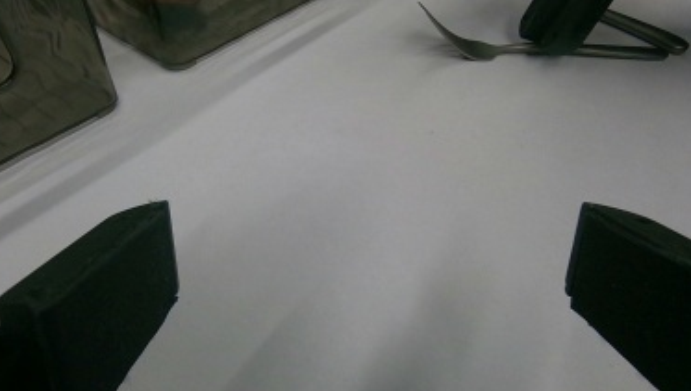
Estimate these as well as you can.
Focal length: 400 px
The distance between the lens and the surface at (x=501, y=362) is 13.5 cm.
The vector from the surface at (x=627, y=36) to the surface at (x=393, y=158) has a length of 23.7 cm.
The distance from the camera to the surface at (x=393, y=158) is 18.9 cm.
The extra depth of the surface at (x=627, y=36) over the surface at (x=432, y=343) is 16.2 cm.
